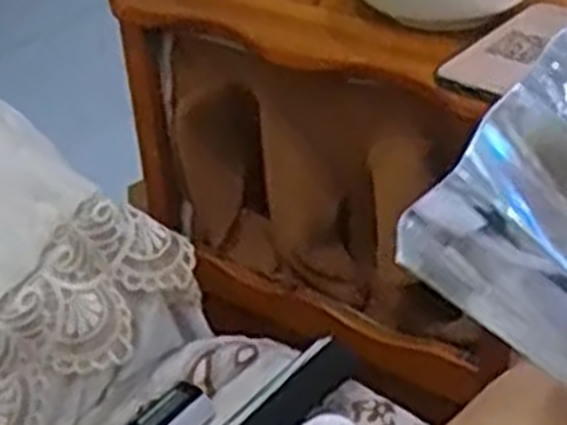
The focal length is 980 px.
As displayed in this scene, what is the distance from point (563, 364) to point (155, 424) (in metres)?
0.433

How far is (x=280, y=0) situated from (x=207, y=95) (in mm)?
145

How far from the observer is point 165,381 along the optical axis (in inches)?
29.12

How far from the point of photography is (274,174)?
0.962 metres

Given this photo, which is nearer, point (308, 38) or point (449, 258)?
point (449, 258)

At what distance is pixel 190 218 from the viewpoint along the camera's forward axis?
1.063 meters

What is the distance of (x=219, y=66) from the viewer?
3.066ft

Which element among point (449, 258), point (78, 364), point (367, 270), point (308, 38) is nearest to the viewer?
point (449, 258)

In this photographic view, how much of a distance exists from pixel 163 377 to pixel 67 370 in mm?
97

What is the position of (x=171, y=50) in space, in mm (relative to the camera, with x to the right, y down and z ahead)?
(-106, -154, 933)

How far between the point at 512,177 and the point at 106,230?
1.445ft

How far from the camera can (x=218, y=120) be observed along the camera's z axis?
97.7 centimetres

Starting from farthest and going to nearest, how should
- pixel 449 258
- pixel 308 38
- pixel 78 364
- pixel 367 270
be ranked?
1. pixel 367 270
2. pixel 308 38
3. pixel 78 364
4. pixel 449 258

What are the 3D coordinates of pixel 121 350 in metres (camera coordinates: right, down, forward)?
(-0.112, 0.095, 0.685)

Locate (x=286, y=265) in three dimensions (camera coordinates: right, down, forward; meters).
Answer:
(0.004, 0.053, 0.996)

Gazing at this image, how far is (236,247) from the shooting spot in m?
1.023

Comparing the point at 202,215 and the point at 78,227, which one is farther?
the point at 202,215

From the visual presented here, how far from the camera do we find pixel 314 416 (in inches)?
27.98

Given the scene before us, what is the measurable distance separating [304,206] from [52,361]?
364mm

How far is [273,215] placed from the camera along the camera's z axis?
3.233 feet

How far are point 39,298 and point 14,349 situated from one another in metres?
0.035

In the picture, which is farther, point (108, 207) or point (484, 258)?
point (108, 207)

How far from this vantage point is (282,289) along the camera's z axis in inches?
39.70
